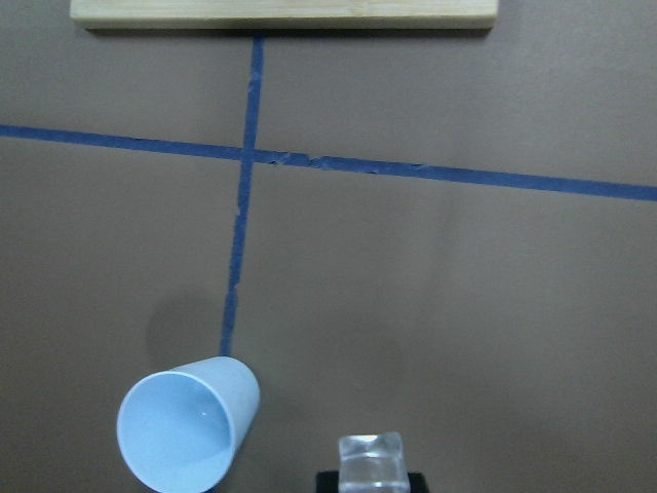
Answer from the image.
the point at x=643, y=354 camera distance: 315mm.
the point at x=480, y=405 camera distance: 332mm.
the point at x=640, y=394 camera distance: 315mm.
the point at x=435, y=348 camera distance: 338mm.
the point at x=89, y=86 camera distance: 383mm.
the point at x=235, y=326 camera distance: 362mm.
